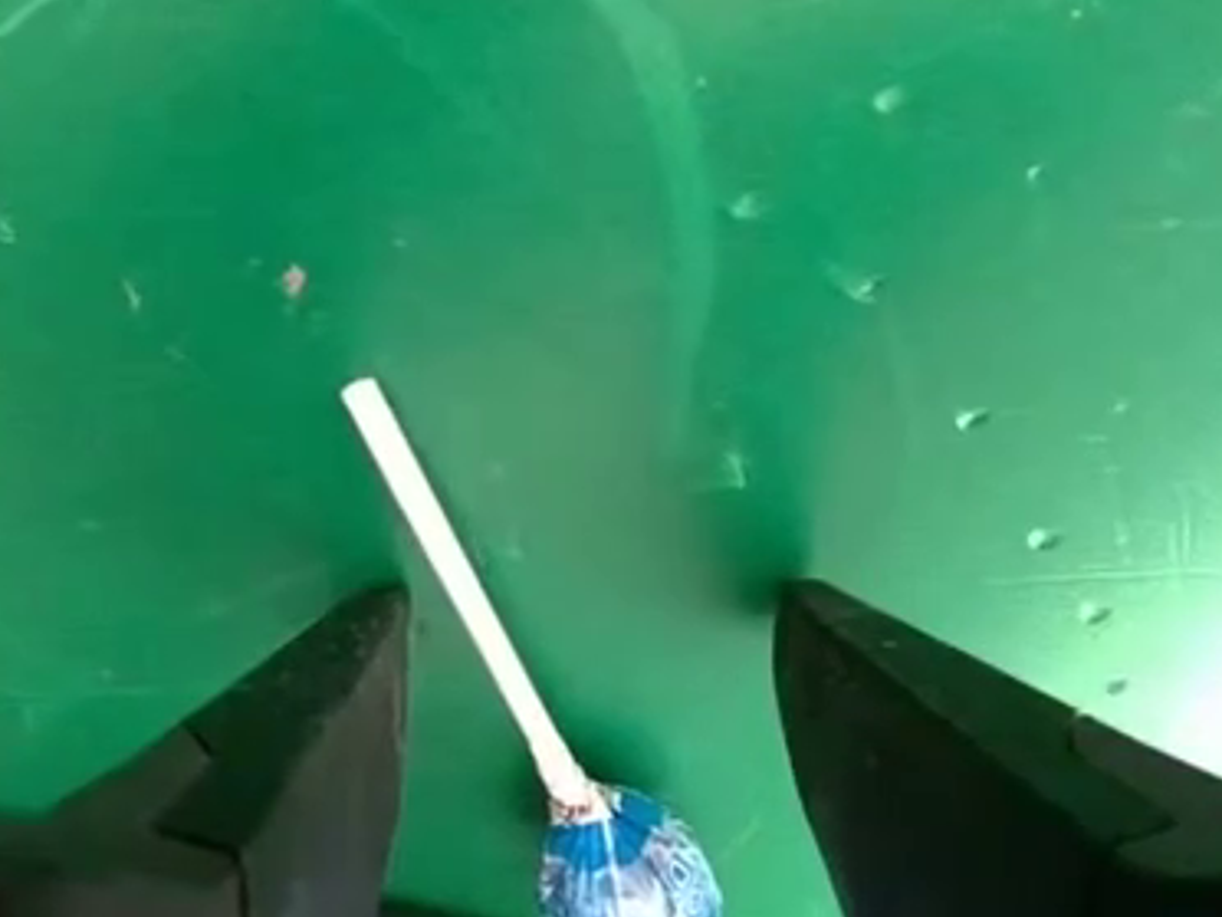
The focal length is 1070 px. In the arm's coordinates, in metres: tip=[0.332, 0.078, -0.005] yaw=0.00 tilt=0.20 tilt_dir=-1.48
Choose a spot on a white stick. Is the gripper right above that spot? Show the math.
White stick: pixel (451, 566)
Going straight down, the gripper lands at: (579, 649)
Offset right in the picture ≈ -0.013 m
Offset up in the picture ≈ 0.011 m
Picture right, in the arm's axes = (cos(yaw), sin(yaw)) = (cos(0.00), sin(0.00)) = (1.000, 0.000)
Picture up, in the arm's axes = (-sin(yaw), cos(yaw)) = (0.000, 1.000)
Move = offset right × picture right + offset up × picture up = -0.013 × (1.000, 0.000) + 0.011 × (0.000, 1.000) = (-0.013, 0.011) m
New position = tip + move = (0.332, 0.078) + (-0.013, 0.011) = (0.319, 0.089) m
Distance to move = √((-0.013)² + 0.011²) = 0.017 m
Lined up (within 0.02 m)? 0.017 < 0.02, so yes
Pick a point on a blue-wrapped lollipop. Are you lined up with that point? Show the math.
Blue-wrapped lollipop: pixel (635, 895)
Going straight down, the gripper lands at: (579, 649)
Offset right in the picture ≈ 0.006 m
Offset up in the picture ≈ -0.024 m
Picture right, in the arm's axes = (cos(yaw), sin(yaw)) = (cos(0.00), sin(0.00)) = (1.000, 0.000)
Picture up, in the arm's axes = (-sin(yaw), cos(yaw)) = (0.000, 1.000)
Move = offset right × picture right + offset up × picture up = 0.006 × (1.000, 0.000) + (-0.024) × (0.000, 1.000) = (0.006, -0.024) m
New position = tip + move = (0.332, 0.078) + (0.006, -0.024) = (0.338, 0.054) m
Distance to move = √(0.006² + (-0.024)²) = 0.025 m
Lined up (within 0.02 m)? 0.025 ≥ 0.02, so no
